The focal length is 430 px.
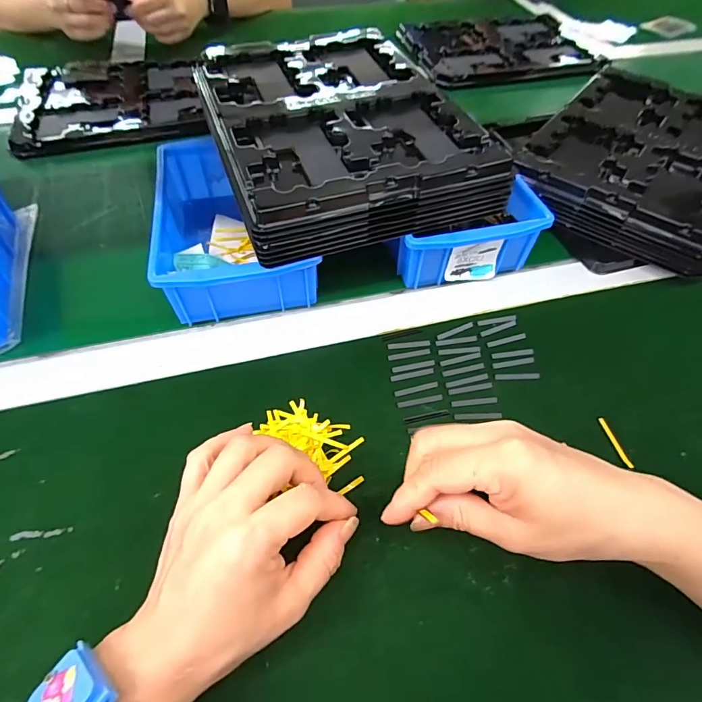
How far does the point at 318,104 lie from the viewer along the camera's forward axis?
389mm

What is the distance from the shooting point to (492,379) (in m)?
0.342

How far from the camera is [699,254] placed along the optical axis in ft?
1.260

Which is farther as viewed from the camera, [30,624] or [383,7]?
[383,7]

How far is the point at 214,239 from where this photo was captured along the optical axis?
0.415 m

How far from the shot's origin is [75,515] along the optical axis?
0.282 meters

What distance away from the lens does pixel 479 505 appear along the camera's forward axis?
225 millimetres

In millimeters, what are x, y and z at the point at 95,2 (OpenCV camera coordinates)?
(-363, -496, 609)

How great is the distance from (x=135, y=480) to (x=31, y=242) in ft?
0.951

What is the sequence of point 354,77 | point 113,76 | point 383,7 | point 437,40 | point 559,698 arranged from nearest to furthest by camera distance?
point 559,698 → point 354,77 → point 113,76 → point 437,40 → point 383,7

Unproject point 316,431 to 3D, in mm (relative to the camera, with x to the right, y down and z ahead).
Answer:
(-25, 58, 310)

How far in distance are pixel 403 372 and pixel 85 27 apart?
715 millimetres

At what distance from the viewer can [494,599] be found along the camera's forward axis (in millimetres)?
255

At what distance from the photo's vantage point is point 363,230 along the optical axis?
33.9 centimetres

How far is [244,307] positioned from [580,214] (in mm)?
338

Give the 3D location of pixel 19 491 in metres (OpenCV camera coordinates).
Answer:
(-0.225, 0.095, 0.290)

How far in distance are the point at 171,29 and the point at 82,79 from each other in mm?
158

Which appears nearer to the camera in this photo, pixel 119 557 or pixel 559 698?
pixel 559 698

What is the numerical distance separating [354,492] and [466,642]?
0.347 feet

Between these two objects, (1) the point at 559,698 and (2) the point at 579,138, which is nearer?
(1) the point at 559,698

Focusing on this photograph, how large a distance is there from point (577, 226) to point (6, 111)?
28.84 inches

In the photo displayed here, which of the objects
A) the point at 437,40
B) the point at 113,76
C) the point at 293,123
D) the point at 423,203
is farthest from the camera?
the point at 437,40

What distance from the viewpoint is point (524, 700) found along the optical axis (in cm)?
23.0
